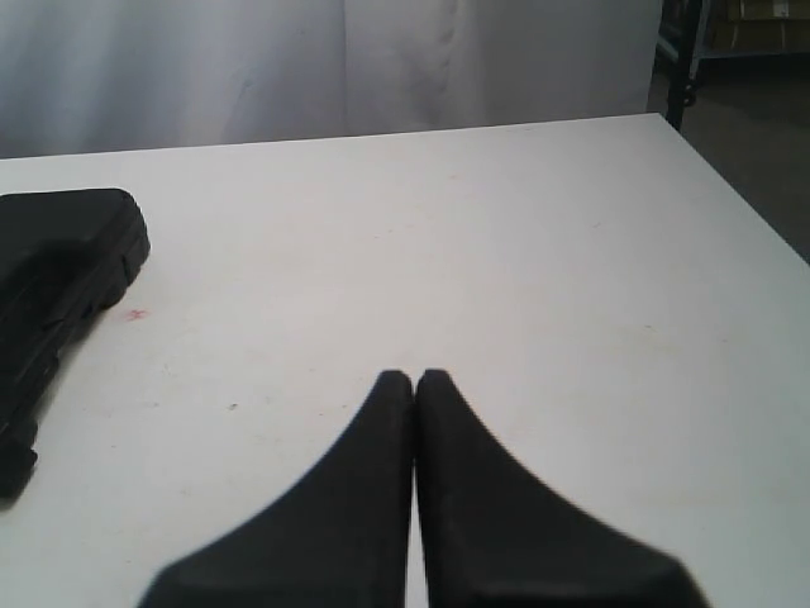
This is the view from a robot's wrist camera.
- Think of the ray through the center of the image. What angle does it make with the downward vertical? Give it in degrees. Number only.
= 52
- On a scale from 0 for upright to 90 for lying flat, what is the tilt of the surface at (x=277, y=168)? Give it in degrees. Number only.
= 90
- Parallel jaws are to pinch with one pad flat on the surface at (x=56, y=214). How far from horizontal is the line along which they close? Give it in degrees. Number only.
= 90
